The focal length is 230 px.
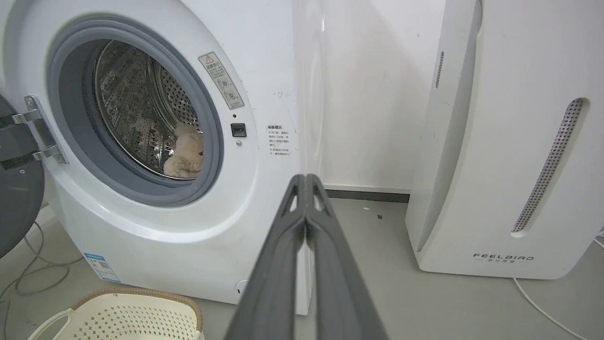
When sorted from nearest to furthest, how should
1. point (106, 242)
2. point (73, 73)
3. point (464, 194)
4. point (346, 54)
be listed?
point (73, 73) < point (464, 194) < point (106, 242) < point (346, 54)

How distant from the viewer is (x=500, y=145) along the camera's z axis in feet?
1.412

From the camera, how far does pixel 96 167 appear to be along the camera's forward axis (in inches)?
17.98

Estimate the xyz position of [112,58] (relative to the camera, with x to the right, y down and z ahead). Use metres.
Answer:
(-0.397, -0.230, 0.469)

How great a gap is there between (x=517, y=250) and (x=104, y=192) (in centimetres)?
96.8

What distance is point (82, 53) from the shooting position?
0.379 metres

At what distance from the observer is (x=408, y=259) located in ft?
2.297

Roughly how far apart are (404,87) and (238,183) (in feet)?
2.032

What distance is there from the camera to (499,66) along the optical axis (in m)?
0.379

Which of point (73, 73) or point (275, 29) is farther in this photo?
point (73, 73)

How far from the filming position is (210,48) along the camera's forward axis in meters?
0.308

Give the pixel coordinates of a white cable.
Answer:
(540,309)

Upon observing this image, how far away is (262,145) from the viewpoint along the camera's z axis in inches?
13.53

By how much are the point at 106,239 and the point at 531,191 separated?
94.9 cm

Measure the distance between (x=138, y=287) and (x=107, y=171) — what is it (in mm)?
374

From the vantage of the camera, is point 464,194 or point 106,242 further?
point 106,242

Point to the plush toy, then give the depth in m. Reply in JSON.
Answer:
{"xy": [185, 156], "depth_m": 0.579}

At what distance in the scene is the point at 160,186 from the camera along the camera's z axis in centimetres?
51.1

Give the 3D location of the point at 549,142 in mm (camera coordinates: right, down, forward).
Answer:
(456, -48, 407)
